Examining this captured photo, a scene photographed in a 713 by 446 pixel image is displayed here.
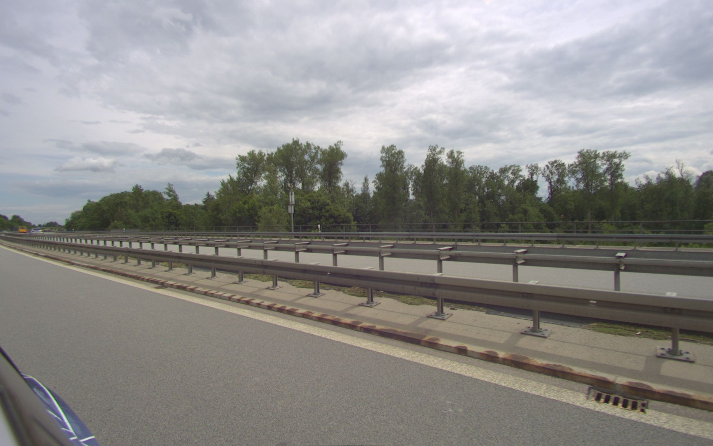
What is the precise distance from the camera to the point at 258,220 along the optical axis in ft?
232

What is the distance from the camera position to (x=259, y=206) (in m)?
73.0

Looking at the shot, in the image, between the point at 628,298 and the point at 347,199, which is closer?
the point at 628,298

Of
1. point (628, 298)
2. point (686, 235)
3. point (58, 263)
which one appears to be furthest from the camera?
point (58, 263)

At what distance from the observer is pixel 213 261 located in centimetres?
906

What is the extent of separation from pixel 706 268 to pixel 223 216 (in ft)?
243

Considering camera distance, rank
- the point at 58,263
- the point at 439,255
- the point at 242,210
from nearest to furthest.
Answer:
the point at 439,255
the point at 58,263
the point at 242,210

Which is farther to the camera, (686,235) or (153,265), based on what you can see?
(686,235)

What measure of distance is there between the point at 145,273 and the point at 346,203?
220 feet

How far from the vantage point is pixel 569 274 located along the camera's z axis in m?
7.77

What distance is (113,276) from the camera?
11.5 m

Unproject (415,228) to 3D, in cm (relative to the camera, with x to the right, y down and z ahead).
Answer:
(407, 41, 2340)

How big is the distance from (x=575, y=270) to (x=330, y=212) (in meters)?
64.5

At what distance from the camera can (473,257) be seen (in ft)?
22.1

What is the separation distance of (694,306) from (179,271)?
1118cm

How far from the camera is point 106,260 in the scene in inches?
609

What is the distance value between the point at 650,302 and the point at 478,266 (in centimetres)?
585

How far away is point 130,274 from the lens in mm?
11368

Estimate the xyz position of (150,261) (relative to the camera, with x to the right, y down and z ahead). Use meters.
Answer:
(-7.36, 1.41, 13.59)

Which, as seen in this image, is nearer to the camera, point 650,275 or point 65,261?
point 650,275

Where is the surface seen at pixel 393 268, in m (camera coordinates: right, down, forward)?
(1.03, 1.10, 9.05)

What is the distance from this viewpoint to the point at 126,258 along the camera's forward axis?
15286 mm

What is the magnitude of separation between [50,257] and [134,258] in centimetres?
853
